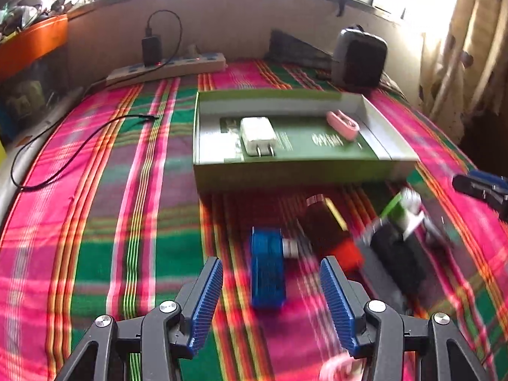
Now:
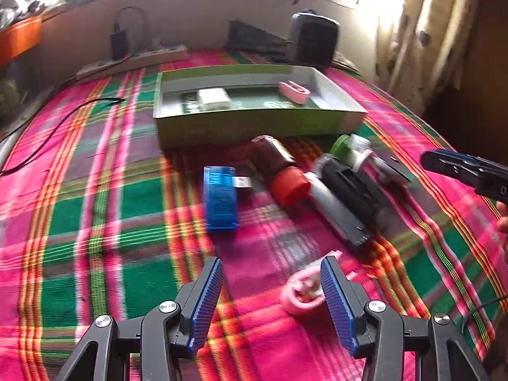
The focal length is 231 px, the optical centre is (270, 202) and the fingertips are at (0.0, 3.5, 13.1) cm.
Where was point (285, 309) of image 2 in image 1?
out of view
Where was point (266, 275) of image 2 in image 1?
[308, 353]
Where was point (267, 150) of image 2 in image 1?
[321, 217]
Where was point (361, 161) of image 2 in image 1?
[413, 226]
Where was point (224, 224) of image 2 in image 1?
[271, 302]
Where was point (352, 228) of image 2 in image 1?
[395, 301]
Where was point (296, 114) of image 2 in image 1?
[349, 165]
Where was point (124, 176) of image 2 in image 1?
[158, 224]
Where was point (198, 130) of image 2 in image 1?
[242, 176]
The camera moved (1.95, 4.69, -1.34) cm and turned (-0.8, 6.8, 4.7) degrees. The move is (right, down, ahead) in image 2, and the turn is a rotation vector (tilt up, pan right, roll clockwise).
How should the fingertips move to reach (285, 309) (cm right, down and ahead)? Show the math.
Match in image 1: out of view, so can't triangulate
Estimated depth: about 12.9 cm
Right of the camera: about 0.9 cm
Down from the camera: about 6.4 cm
Offset = (right, down, depth) - fingertips = (0.9, 6.4, 12.9) - (0.0, 3.5, 13.1) = (0.9, 2.9, -0.2) cm
Between the fingers? no
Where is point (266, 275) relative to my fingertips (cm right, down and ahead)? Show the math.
Match in image 1: (308, 353)
Lens distortion: too large to triangulate
Estimated depth: about 14.2 cm
Right of the camera: about -0.2 cm
Down from the camera: about 4.7 cm
Offset = (right, down, depth) - fingertips = (-0.2, 4.7, 14.2) - (0.0, 3.5, 13.1) = (-0.2, 1.2, 1.1) cm
Between the fingers? maybe
